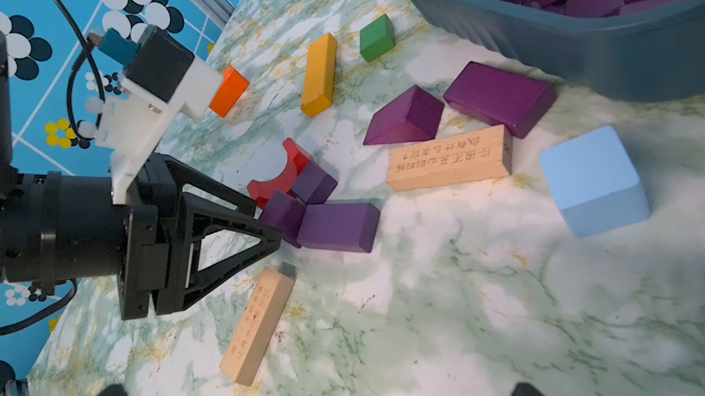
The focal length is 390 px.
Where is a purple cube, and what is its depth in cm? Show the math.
Location: (508, 99)
Edges: (458, 76), (542, 115)
Apparent size = √((542 − 458)² + (115 − 76)²) = 93 px
Actual size ≈ 5.7 cm
Depth = focal length × actual size / apparent size = 390 × 5.7 / 93 = 23.9 cm
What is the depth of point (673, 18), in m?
0.132
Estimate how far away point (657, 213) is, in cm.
16.3
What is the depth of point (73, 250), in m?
0.213
